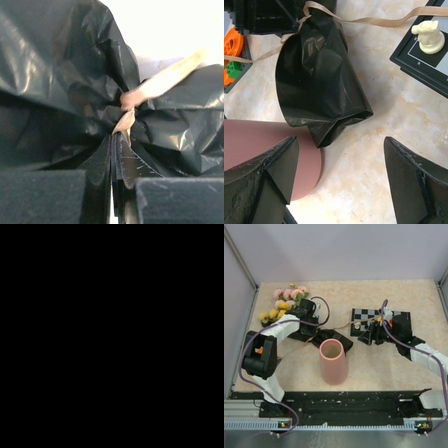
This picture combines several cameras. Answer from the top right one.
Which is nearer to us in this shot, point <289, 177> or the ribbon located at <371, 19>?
point <289, 177>
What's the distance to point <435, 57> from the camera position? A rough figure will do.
approximately 8 inches
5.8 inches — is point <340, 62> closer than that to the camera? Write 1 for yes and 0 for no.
0
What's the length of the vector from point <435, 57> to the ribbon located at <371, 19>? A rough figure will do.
approximately 6 inches
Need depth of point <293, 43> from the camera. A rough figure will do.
approximately 12 inches
